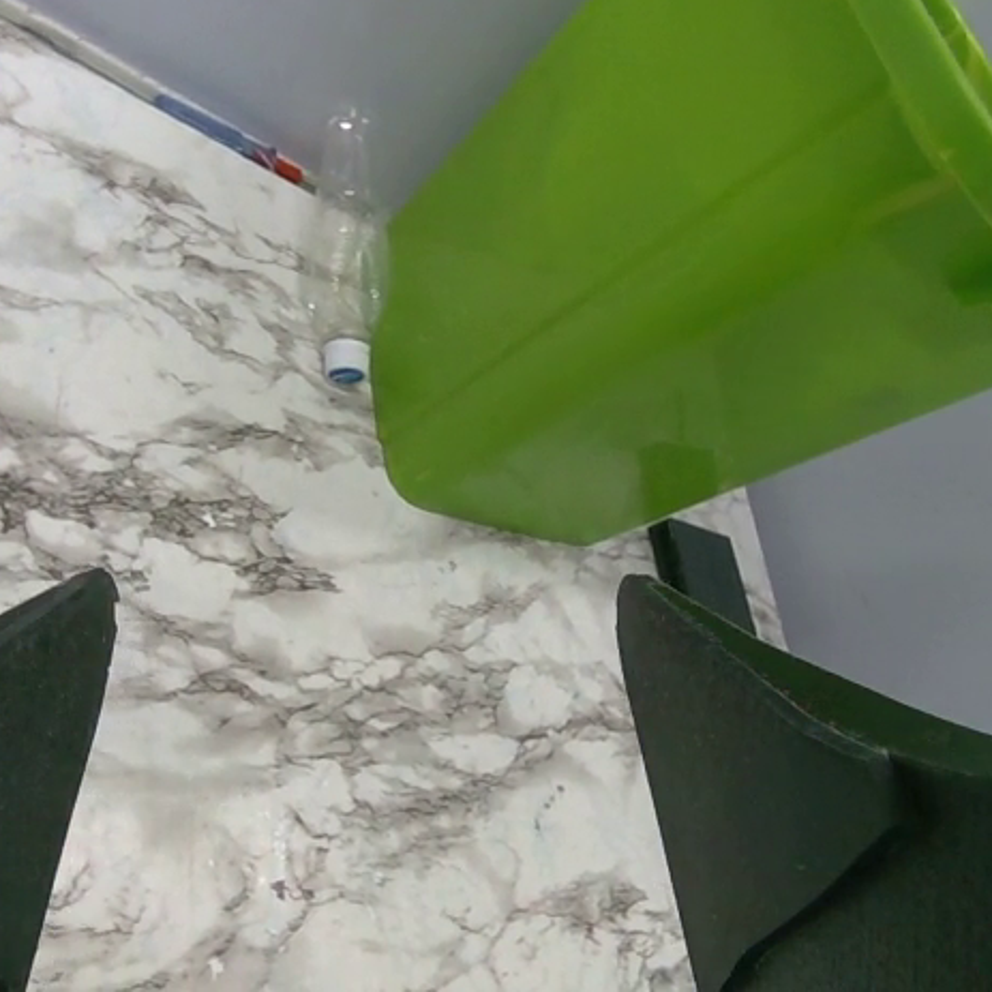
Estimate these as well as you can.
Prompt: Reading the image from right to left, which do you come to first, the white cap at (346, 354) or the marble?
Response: the white cap

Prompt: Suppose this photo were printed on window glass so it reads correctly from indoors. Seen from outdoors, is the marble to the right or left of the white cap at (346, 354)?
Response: right

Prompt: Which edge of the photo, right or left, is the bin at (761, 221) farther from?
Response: left

